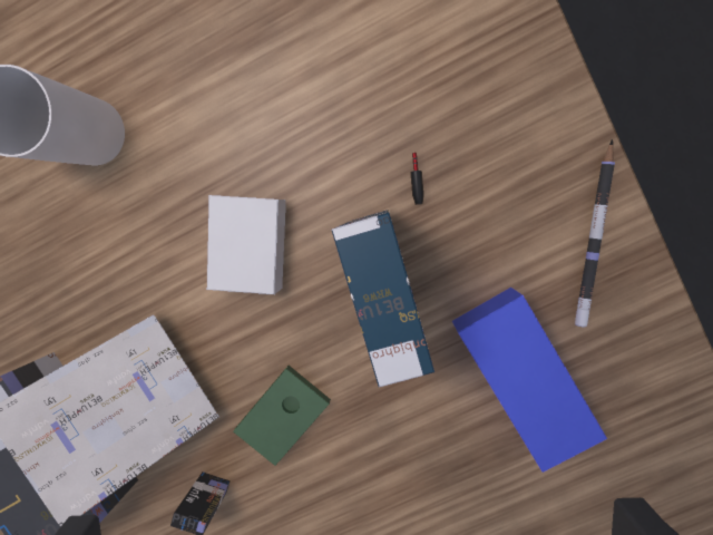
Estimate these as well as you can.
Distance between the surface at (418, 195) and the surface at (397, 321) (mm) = 158
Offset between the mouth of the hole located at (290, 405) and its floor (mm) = 5
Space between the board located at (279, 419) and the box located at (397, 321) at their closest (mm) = 79
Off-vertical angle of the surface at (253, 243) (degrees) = 90
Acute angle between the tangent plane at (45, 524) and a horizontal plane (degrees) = 0
